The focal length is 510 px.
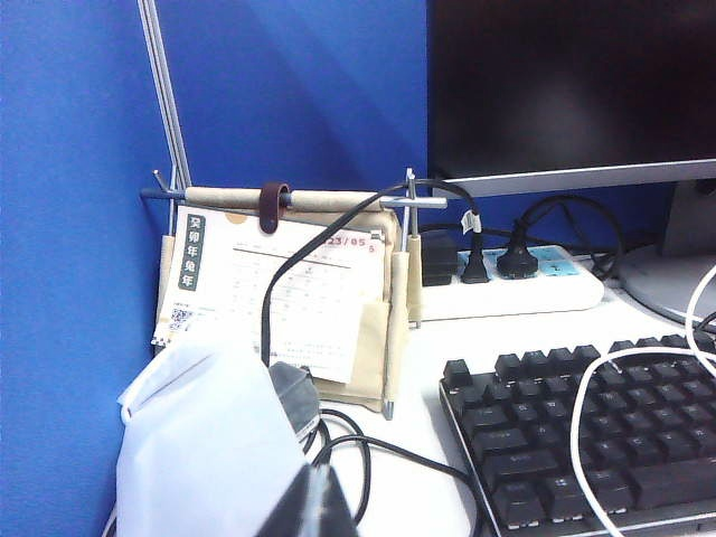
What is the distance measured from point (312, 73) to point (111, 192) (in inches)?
9.33

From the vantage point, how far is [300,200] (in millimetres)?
375

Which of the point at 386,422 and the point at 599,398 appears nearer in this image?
the point at 599,398

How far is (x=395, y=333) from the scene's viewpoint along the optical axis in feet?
1.205

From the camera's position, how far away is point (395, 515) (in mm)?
294

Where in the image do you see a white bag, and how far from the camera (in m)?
(207, 449), 0.265 m

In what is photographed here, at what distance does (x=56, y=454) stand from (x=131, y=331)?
123 mm

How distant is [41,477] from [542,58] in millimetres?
400

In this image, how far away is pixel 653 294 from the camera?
1.597 feet

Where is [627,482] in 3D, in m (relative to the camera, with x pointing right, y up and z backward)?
(0.136, -0.112, -0.268)

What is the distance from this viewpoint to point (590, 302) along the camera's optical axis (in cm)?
48.6

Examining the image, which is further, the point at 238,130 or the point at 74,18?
the point at 238,130

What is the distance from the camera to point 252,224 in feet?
1.265

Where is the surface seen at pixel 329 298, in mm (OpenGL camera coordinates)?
(-28, -21, -371)

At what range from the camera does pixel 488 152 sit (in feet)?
1.309

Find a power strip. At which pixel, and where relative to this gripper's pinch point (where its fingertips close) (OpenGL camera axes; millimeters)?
(503,285), offset (138, 23, -386)

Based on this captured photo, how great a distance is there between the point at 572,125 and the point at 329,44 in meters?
0.241

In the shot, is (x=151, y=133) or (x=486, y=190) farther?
(x=151, y=133)

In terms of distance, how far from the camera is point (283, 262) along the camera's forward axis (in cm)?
37.8
